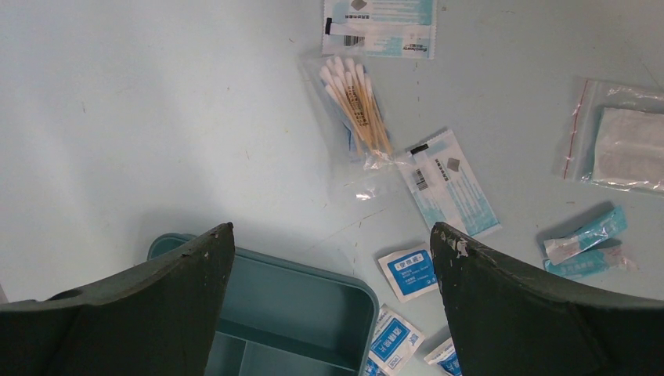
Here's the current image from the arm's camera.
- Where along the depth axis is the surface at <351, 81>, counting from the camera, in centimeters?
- 30.7cm
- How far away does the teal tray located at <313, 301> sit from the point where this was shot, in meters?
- 0.322m
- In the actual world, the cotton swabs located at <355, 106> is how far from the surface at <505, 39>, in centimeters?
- 15.0cm
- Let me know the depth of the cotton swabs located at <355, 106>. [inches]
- 11.9in
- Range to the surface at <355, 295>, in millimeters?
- 317mm
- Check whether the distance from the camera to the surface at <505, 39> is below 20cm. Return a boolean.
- false
